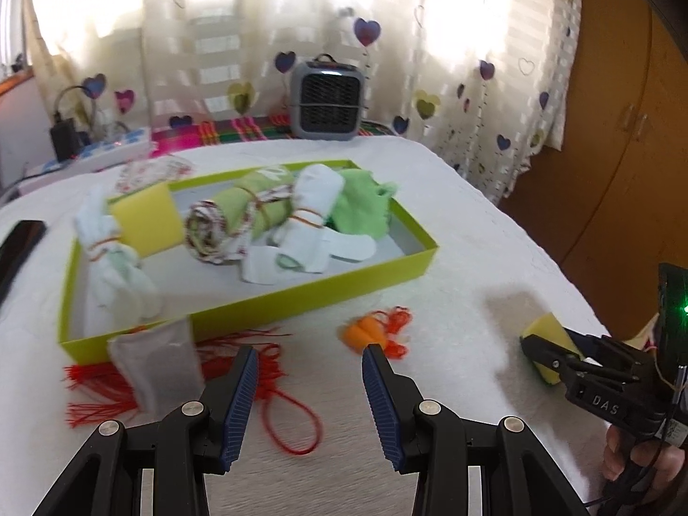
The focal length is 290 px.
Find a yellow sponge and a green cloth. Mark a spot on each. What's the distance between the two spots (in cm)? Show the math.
Yellow sponge: at (147, 216), depth ≈ 19.3 cm
Green cloth: at (360, 212), depth ≈ 22.6 cm
Offset in the image plane ≈ 16.3 cm
Depth offset = 22.6 − 19.3 = 3.3 cm
Total distance = √(offset in the image plane² + depth offset²) = √(16.3² + 3.3²) = 16.6 cm
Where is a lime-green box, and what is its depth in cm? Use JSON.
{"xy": [279, 304], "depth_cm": 17.7}
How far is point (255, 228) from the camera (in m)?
0.217
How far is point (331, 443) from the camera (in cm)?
14.4
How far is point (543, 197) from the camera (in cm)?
71.7
